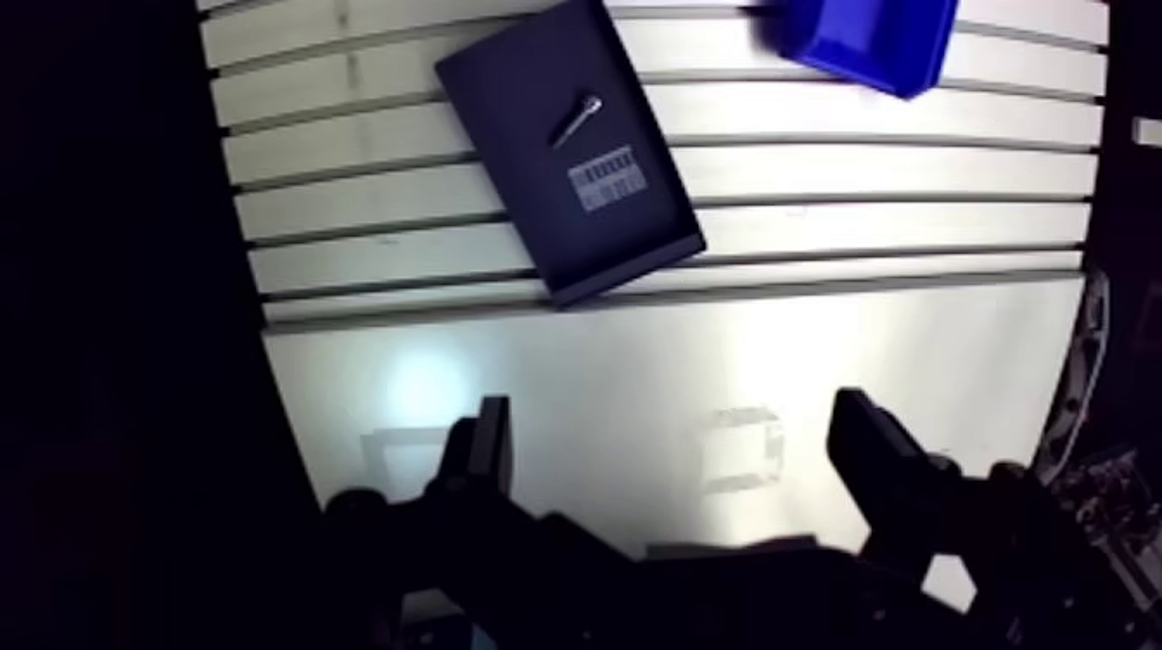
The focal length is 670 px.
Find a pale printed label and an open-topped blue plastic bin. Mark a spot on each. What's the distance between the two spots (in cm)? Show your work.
Pale printed label: at (599, 178), depth ~ 49.0 cm
Open-topped blue plastic bin: at (872, 63), depth ~ 43.7 cm
Offset in the image plane ~ 22.9 cm
Depth offset = 49.0 - 43.7 = 5.3 cm
Distance = sqrt(offset in the image plane**2 + depth offset**2) = sqrt(22.9**2 + 5.3**2) = 23.5 cm
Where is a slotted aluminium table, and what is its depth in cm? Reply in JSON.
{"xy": [571, 389], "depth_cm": 56.7}
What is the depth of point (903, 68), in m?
0.418
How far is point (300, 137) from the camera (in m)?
0.480
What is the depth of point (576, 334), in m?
0.542
